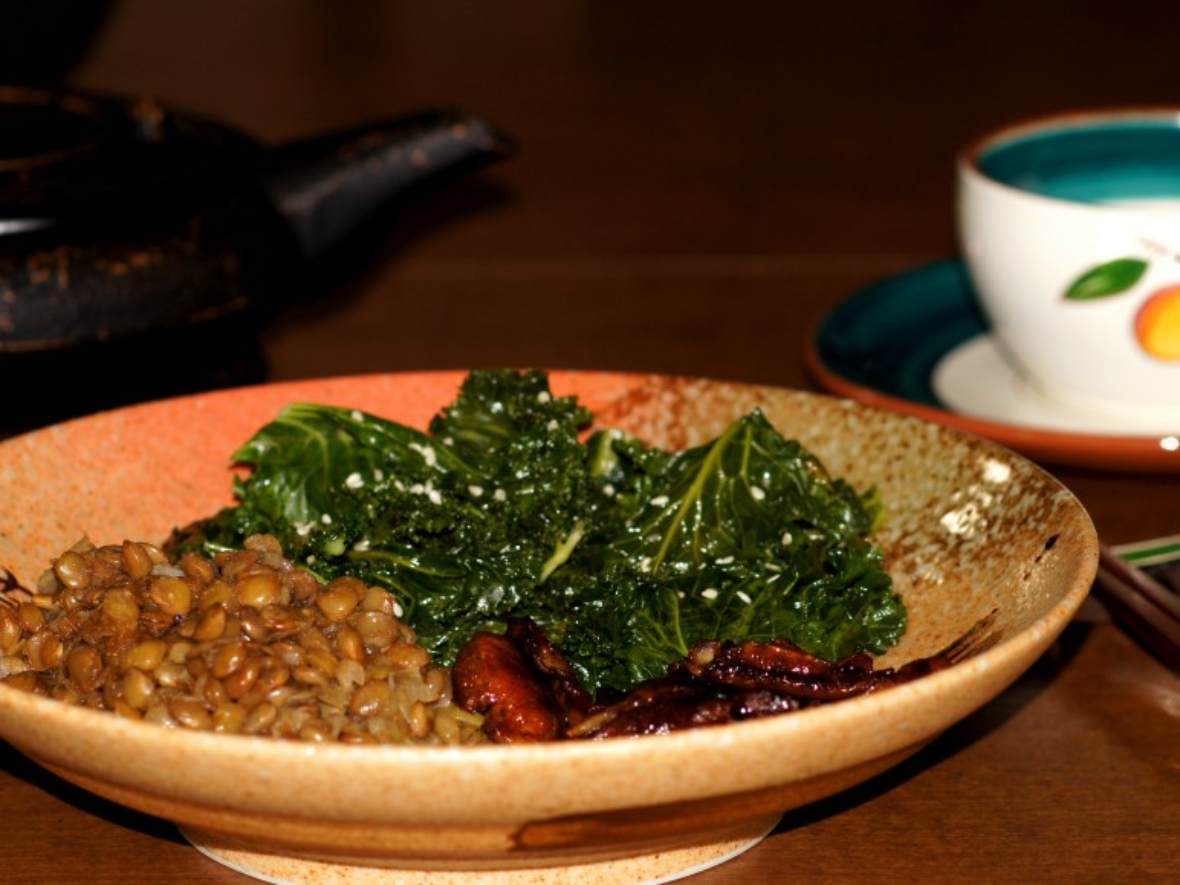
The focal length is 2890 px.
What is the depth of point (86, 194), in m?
0.591
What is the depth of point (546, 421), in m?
0.538
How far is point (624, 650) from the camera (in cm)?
50.9
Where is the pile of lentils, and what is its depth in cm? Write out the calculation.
Location: (230, 648)
Opposite edges: (0, 606), (479, 719)
Size in the image = √((479 − 0)² + (719 − 606)²) = 492 px
Actual size ≈ 8.0 cm
Depth = focal length × actual size ÷ size in the image = 2890 × 8.0 ÷ 492 = 47.0 cm
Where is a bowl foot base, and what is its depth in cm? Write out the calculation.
Location: (482, 881)
Opposite edges: (196, 847), (768, 833)
Size in the image = √((768 − 196)² + (847 − 833)²) = 572 px
Actual size ≈ 9.1 cm
Depth = focal length × actual size ÷ size in the image = 2890 × 9.1 ÷ 572 = 46.0 cm
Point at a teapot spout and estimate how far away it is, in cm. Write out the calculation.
Location: (370, 171)
Opposite edges: (274, 205), (499, 130)
Size in the image = √((499 − 274)² + (205 − 130)²) = 237 px
Actual size ≈ 5.4 cm
Depth = focal length × actual size ÷ size in the image = 2890 × 5.4 ÷ 237 = 65.8 cm
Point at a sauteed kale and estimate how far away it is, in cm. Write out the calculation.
Location: (570, 528)
Opposite edges: (239, 483), (890, 584)
Size in the image = √((890 − 239)² + (584 − 483)²) = 659 px
Actual size ≈ 11.9 cm
Depth = focal length × actual size ÷ size in the image = 2890 × 11.9 ÷ 659 = 52.2 cm
